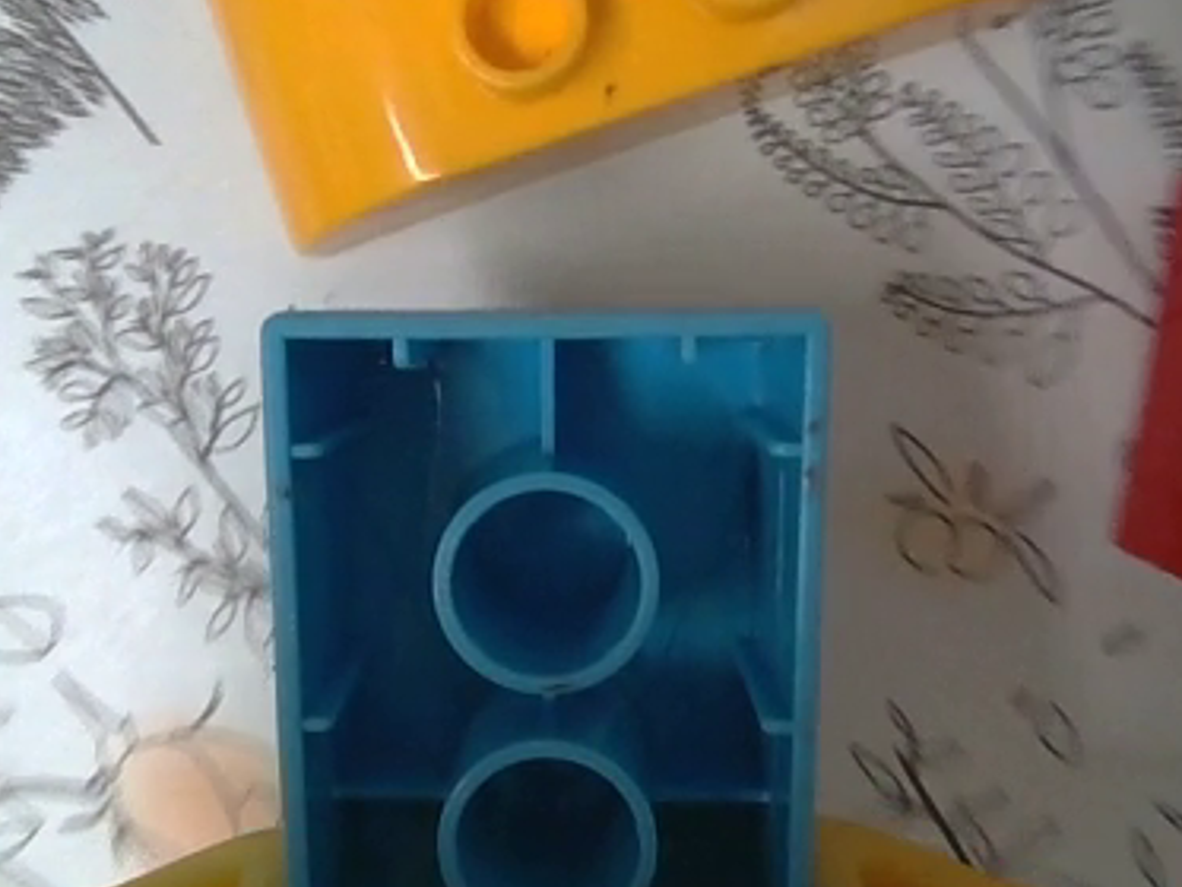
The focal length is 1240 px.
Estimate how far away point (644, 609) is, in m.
0.070
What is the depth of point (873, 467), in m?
0.105
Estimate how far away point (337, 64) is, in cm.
8.8
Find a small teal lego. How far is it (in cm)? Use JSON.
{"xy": [549, 517], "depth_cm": 8.1}
